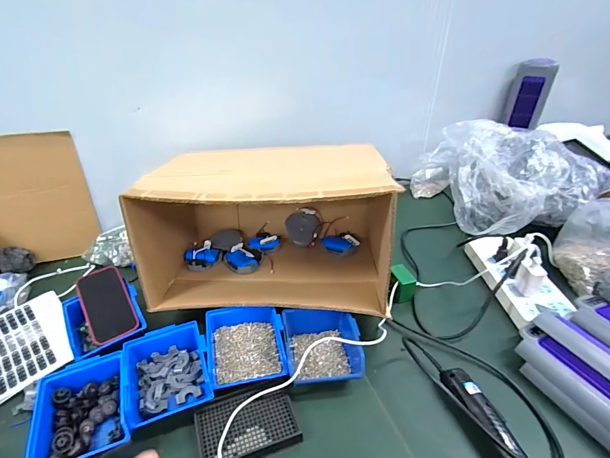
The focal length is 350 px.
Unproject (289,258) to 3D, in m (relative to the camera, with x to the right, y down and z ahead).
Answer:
(-0.036, 0.064, 0.756)

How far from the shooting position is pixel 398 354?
1.947 ft

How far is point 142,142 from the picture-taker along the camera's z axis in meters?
0.973

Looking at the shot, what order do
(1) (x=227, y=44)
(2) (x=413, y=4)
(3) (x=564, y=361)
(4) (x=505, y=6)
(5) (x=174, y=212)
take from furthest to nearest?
1. (4) (x=505, y=6)
2. (1) (x=227, y=44)
3. (2) (x=413, y=4)
4. (5) (x=174, y=212)
5. (3) (x=564, y=361)

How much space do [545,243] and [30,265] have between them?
1.094m

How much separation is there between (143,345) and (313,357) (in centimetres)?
27.3

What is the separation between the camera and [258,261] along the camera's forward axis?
0.722 metres

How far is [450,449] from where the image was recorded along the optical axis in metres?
0.481

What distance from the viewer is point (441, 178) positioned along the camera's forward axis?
104.5cm

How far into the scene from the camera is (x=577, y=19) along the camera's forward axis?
143.1 centimetres

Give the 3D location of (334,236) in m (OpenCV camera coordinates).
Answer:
(0.064, 0.018, 0.797)

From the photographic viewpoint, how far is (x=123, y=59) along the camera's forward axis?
2.871 feet

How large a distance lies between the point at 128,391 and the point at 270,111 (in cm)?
81.8

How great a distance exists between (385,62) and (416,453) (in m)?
0.845

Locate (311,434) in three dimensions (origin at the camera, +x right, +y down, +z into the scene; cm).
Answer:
(0.6, 27.5, 46.7)

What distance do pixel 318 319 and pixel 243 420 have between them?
20.1 cm

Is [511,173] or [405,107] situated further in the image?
[405,107]

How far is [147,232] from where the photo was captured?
22.76 inches

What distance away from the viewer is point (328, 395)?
1.690 feet

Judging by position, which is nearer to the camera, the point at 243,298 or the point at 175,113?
the point at 243,298

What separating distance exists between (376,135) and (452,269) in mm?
428

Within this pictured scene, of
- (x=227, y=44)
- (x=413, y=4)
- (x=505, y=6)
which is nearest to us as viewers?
(x=413, y=4)

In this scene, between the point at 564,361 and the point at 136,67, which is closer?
the point at 564,361
